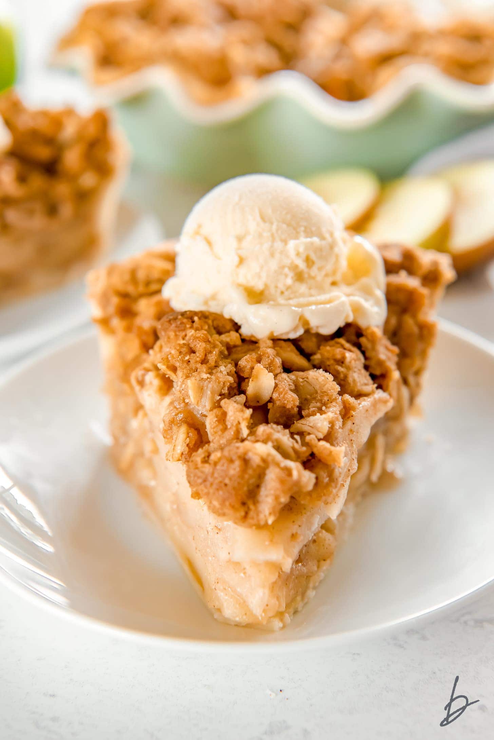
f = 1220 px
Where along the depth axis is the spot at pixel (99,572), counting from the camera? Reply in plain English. 31.7 cm.
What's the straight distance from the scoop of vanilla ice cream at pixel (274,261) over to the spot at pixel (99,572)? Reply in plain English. Estimated: 9.6 cm.
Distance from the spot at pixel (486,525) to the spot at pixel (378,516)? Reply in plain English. The distance is about 3.3 cm.
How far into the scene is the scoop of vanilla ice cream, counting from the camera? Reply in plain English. Maybe 33.4 cm.
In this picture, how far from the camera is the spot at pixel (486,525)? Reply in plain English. I'd estimate 32.3 cm.
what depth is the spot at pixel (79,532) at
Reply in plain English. Estimated at 33.1 cm.
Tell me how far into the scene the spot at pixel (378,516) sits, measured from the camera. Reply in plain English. 34.2 cm from the camera.
